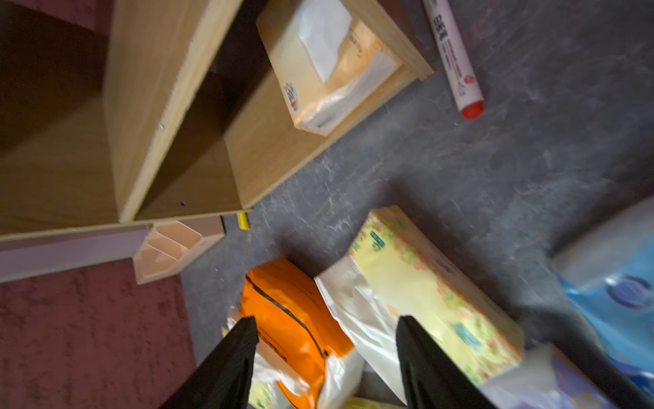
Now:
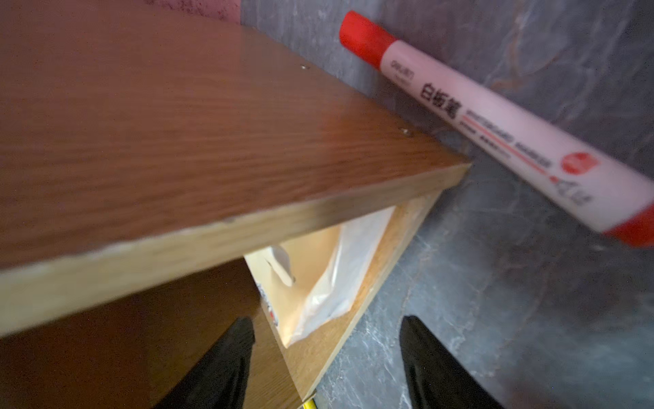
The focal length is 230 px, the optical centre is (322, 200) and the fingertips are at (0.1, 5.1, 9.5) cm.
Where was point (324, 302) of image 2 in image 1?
[333, 105]
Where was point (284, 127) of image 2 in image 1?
out of view
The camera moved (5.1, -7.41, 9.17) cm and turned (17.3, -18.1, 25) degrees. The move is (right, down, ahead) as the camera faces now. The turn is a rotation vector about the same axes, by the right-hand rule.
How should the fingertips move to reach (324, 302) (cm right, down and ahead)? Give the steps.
In image 1: (333, 105)
Lens distortion: small, but non-square pixels can throw off triangulation
Depth by eye ≈ 11.5 cm
Right of the camera ≈ 0.1 cm
Down from the camera ≈ 4.8 cm
From the fingertips = (right, down, depth) - fingertips = (0.1, 4.8, 11.5) - (0.1, 5.1, 9.5) = (0.0, -0.3, 2.0) cm
Between the fingers? no
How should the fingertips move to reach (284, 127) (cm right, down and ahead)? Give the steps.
In image 1: out of view, so can't triangulate
Depth by eye ≈ 7.8 cm
Right of the camera ≈ -1.3 cm
Down from the camera ≈ -2.3 cm
From the fingertips = (right, down, depth) - fingertips = (-1.3, -2.3, 7.8) - (0.1, 5.1, 9.5) = (-1.4, -7.4, -1.7) cm
Between the fingers? no
